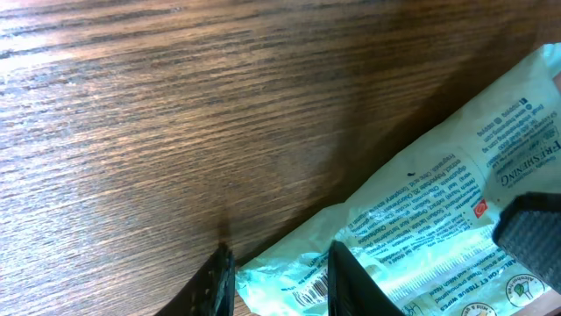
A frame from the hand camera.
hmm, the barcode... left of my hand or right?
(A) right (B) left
A
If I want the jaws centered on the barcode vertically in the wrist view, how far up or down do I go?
Down: 0.012 m.
